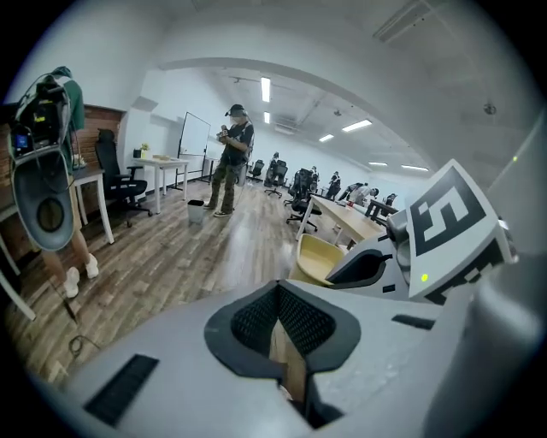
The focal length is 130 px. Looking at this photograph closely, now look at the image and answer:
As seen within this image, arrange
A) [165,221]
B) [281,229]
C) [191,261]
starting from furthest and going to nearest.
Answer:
[281,229] → [165,221] → [191,261]

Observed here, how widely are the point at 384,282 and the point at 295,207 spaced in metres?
2.393

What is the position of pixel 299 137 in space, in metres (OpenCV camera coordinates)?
(1.207, -3.921, 5.763)

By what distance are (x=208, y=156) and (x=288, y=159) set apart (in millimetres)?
3769

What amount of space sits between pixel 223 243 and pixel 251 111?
6.127 m

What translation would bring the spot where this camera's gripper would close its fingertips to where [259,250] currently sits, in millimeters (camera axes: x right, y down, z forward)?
(-207, 374, 1489)

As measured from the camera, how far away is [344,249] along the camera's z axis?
2.004 metres

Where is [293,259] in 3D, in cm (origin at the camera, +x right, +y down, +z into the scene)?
(23.5, 55.0, 159.2)

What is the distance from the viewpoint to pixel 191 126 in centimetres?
237.5

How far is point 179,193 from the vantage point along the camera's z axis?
253.4 centimetres

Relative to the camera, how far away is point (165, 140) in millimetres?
1895

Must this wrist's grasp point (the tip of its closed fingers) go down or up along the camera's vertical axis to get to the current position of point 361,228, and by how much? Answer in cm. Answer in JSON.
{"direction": "down", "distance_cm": 4.7}

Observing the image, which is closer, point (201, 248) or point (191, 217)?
point (201, 248)

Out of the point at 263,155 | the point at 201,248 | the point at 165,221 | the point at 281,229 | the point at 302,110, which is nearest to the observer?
the point at 201,248

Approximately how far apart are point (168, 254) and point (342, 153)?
744.6cm

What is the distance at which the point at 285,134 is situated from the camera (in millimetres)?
5784

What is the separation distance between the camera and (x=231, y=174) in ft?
5.950

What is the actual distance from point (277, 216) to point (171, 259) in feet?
6.939

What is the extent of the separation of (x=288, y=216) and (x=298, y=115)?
4.523m

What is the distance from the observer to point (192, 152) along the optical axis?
2825 millimetres

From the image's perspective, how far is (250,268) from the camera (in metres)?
1.283

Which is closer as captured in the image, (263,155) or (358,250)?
(358,250)

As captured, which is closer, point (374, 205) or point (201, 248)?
point (201, 248)

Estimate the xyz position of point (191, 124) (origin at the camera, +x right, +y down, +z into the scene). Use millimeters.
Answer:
(-1957, -2168, 2351)

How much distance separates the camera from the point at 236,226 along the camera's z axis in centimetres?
197.7

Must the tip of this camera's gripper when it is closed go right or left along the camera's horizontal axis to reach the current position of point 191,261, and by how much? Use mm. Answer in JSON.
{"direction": "left", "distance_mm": 831}

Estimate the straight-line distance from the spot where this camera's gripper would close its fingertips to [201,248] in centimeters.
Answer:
149.9
